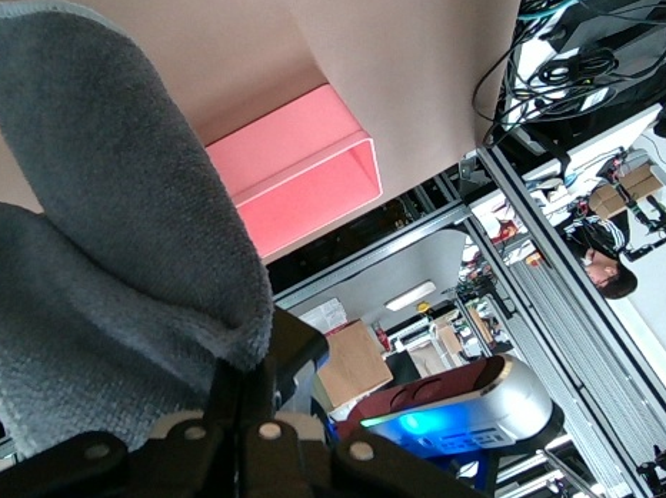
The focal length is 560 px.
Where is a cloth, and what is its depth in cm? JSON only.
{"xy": [99, 306], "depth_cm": 17.7}
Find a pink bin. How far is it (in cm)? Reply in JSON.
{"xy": [299, 167], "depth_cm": 72.7}
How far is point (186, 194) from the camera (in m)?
0.18
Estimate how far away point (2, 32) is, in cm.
19.7
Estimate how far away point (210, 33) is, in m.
0.56
